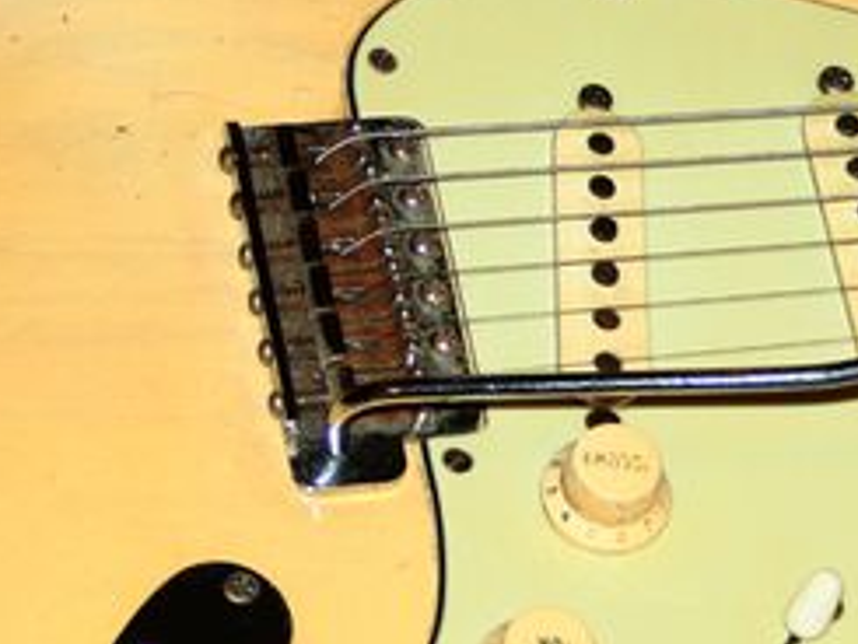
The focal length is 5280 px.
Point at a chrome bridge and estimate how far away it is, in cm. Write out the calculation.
Position in the image: (348, 285)
Edge pixels: (323, 124), (376, 477)
Size in pixels = sqrt((376 - 323)**2 + (477 - 124)**2) = 357 px
Real size ~ 7.7 cm
Distance = focal length * real size / size in pixels = 5280 * 7.7 / 357 = 113.9 cm
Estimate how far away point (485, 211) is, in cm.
115.7
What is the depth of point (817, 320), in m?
1.162
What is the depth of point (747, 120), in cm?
118.3
